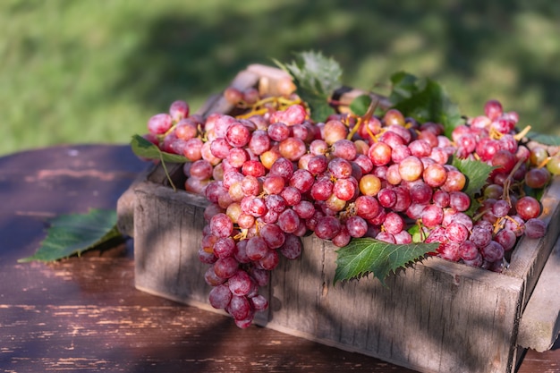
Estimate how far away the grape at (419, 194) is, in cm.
117.6
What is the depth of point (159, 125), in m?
1.294
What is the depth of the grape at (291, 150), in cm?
118.6
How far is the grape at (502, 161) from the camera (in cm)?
124.0
